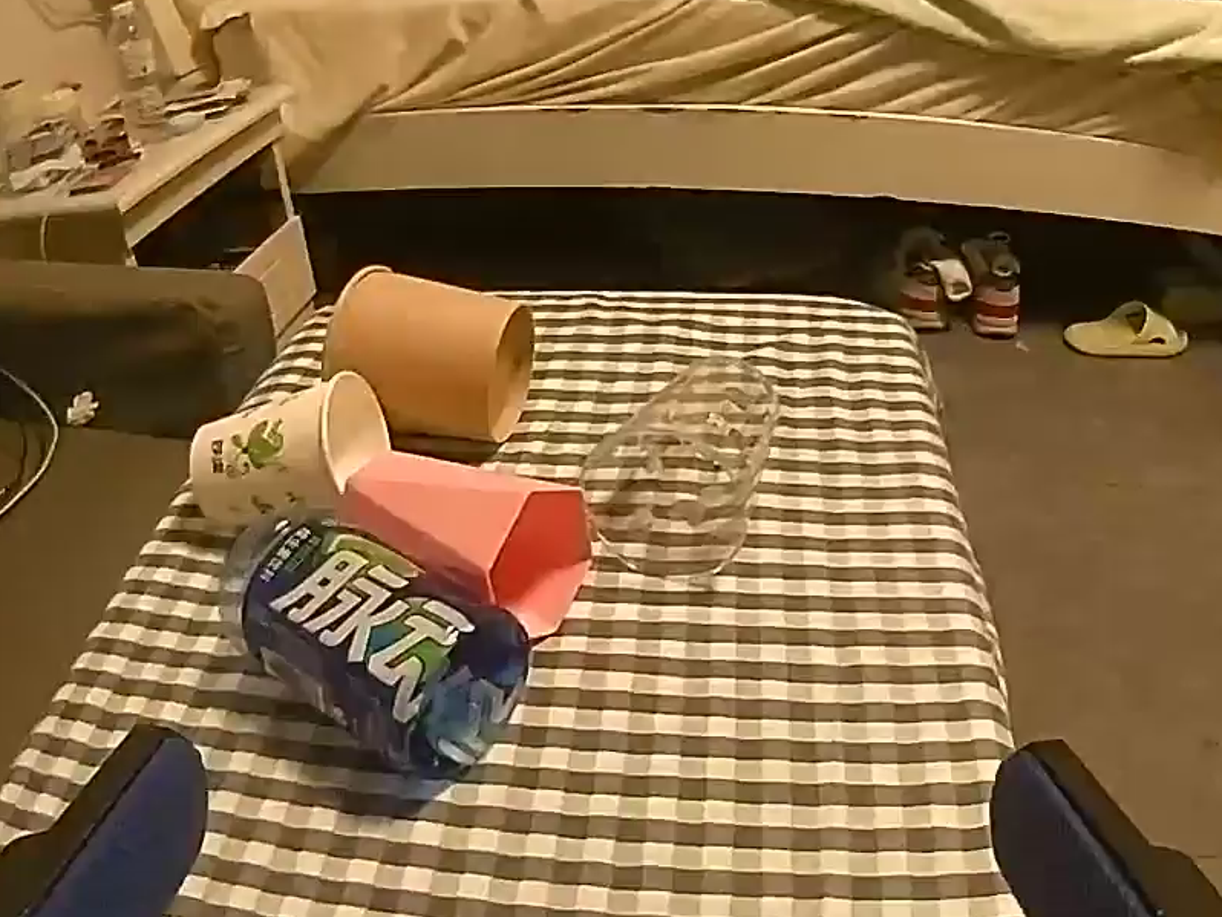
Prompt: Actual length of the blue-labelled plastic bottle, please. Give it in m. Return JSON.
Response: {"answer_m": 0.115}

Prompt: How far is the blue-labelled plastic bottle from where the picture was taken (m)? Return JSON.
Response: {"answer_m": 0.301}

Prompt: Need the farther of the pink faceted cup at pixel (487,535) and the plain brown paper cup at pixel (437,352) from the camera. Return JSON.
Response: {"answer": "plain brown paper cup"}

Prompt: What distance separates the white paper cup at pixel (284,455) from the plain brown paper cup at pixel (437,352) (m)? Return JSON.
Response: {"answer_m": 0.093}

